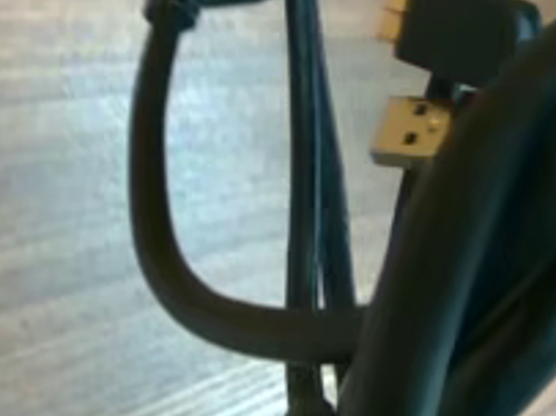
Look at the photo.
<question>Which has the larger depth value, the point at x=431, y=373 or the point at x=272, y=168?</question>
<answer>The point at x=272, y=168</answer>
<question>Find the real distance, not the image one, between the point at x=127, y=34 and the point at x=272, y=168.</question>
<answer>8.6 centimetres</answer>
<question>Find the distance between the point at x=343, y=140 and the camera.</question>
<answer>39.3 centimetres</answer>
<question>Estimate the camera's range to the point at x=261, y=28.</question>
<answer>35.0 centimetres</answer>
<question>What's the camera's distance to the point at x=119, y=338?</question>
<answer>31.8 centimetres</answer>
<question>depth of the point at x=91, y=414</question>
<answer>31.4 centimetres</answer>
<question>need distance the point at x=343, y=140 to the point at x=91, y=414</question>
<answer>15.7 centimetres</answer>
